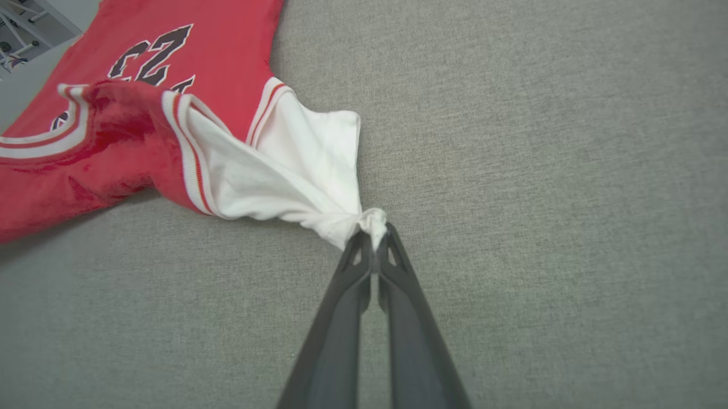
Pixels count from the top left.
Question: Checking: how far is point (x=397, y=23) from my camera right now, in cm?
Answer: 19

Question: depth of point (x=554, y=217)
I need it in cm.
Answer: 13

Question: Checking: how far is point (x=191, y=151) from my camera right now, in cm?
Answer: 16

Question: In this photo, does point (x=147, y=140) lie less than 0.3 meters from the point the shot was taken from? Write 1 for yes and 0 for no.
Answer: 1

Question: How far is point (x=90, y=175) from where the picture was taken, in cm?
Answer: 19

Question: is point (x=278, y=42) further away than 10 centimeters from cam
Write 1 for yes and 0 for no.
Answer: 1

